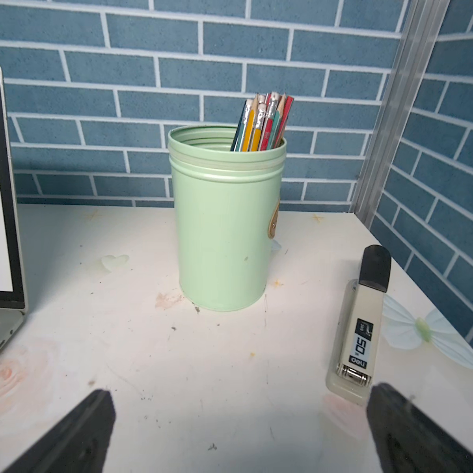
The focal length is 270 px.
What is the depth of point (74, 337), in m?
0.250
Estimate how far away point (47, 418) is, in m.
0.194
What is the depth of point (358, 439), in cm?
19.4
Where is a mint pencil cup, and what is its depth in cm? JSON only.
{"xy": [226, 184], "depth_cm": 22.0}
